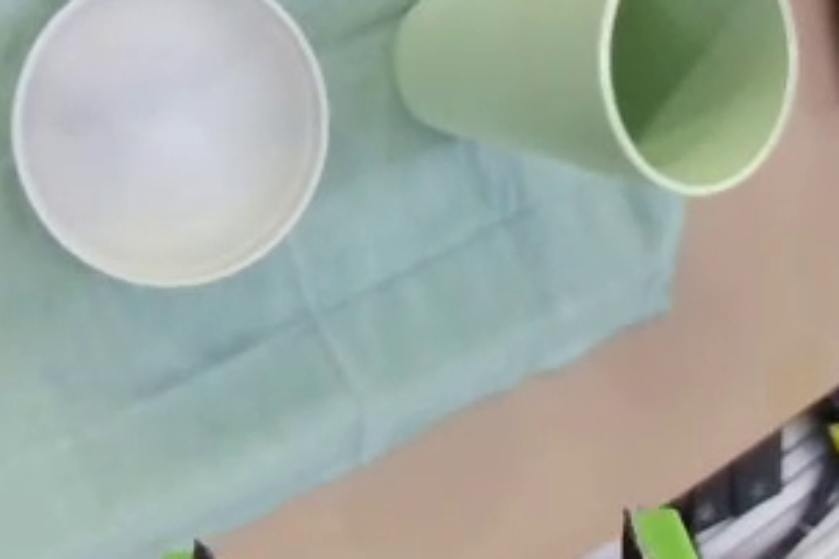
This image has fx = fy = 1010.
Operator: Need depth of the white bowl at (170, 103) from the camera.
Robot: approx. 39.0 centimetres
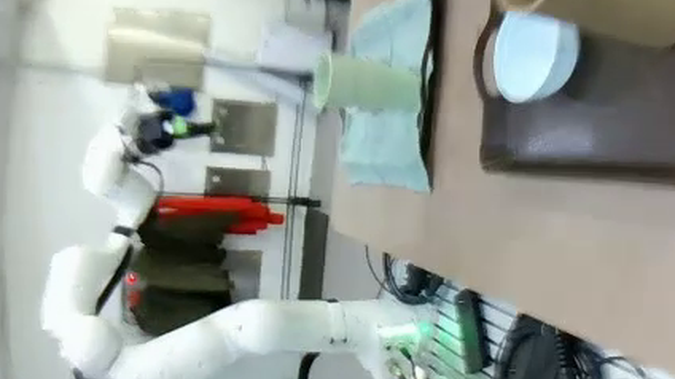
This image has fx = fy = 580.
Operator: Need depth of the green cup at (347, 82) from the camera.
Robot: approx. 84.9 centimetres
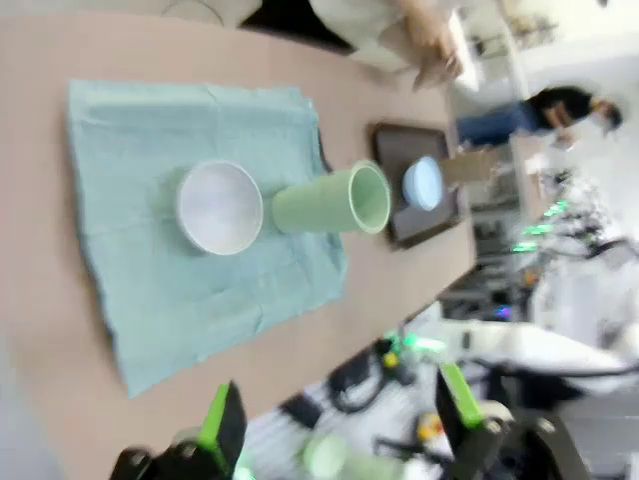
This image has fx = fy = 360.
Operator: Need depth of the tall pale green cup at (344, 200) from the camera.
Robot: approx. 44.3 centimetres
